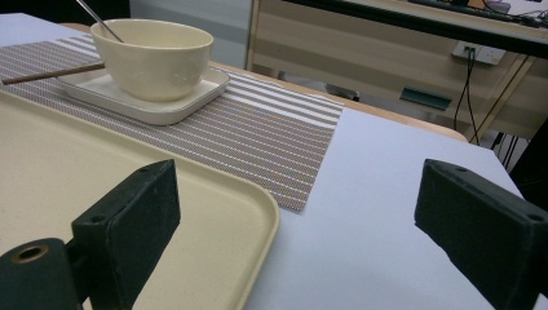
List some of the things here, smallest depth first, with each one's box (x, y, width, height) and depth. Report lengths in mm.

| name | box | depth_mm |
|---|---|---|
| beige tray | [0, 92, 279, 217] | 201 |
| cream bowl | [90, 19, 123, 83] | 260 |
| striped placemat | [0, 35, 342, 177] | 295 |
| brown chopstick | [1, 63, 104, 22] | 311 |
| beige tray | [57, 67, 173, 58] | 313 |
| white power outlet | [452, 41, 53, 24] | 1107 |

